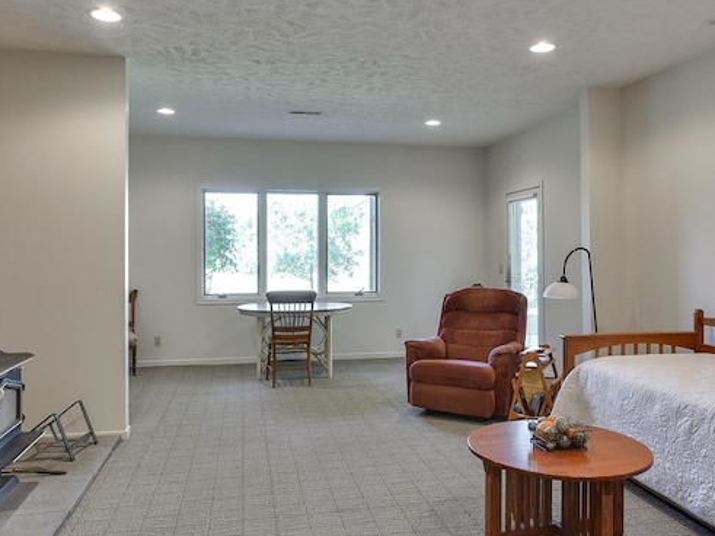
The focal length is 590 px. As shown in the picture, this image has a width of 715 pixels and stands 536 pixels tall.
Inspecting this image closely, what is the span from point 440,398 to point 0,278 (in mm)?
3155

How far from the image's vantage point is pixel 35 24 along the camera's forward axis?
3552 mm

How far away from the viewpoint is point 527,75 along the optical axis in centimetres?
444

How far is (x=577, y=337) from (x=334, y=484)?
176 cm

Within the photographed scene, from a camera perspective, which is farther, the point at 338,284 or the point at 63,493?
the point at 338,284

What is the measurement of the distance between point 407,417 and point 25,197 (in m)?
3.09

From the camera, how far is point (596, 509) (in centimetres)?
221

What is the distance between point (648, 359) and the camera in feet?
11.1

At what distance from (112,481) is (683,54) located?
14.7 feet

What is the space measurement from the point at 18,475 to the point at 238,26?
2843 millimetres

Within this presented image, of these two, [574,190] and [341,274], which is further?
[341,274]

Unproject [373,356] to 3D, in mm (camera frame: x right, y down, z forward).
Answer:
(205, 1095, 7331)

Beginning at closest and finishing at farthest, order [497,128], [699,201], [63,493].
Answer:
[63,493] < [699,201] < [497,128]

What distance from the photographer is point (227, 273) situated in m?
7.08

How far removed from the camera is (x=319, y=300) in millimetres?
7215

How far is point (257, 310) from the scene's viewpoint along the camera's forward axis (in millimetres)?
5976

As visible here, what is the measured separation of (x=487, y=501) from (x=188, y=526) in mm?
1385

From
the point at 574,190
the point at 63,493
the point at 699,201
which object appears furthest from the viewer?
the point at 574,190

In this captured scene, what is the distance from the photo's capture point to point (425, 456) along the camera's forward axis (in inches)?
144

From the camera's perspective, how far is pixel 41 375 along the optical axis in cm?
402

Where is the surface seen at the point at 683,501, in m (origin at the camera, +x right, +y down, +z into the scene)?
(1.48, 1.06, 2.60)

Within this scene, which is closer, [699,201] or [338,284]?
[699,201]

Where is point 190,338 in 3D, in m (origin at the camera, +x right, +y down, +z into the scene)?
(-1.92, 0.81, 6.90)
